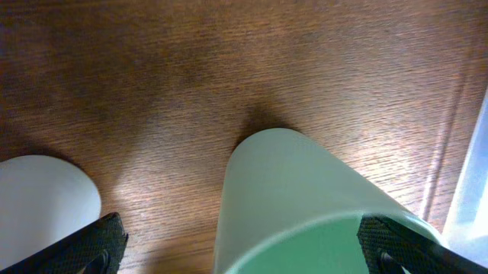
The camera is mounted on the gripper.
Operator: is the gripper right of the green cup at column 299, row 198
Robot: no
